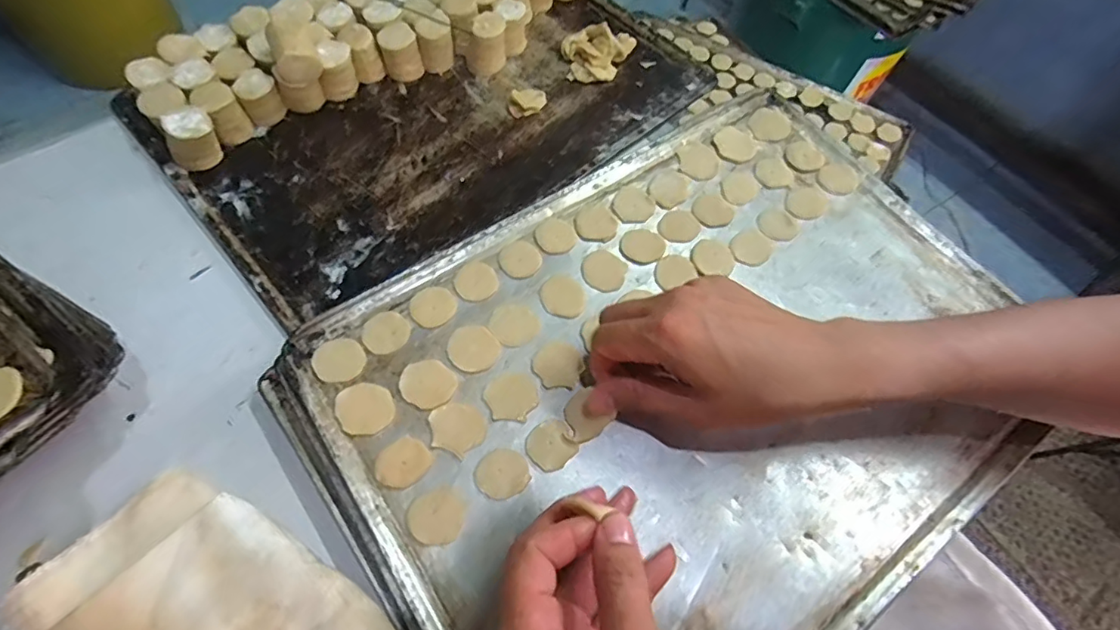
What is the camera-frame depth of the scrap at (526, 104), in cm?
50.2
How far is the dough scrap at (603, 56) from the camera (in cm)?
52.9
